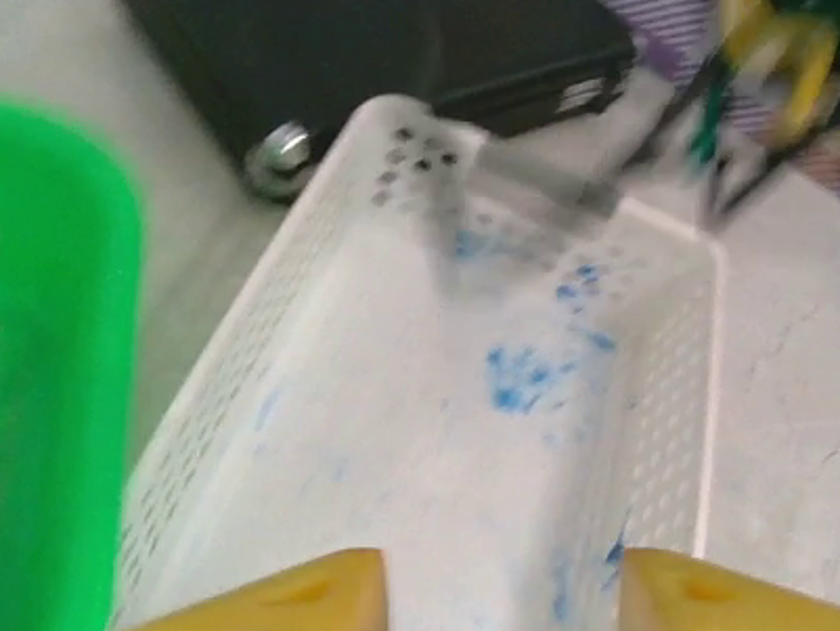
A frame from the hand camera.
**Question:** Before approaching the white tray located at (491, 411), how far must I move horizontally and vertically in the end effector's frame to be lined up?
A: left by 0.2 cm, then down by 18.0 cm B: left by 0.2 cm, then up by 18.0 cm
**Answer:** A

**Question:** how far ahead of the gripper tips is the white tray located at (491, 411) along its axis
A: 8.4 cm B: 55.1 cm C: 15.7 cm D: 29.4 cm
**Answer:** D

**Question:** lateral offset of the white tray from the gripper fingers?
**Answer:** left by 0.2 cm

